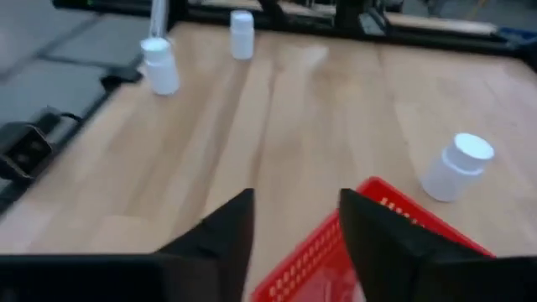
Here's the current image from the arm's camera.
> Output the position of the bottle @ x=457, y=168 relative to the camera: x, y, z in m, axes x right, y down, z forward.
(0.186, 0.015, 0.266)
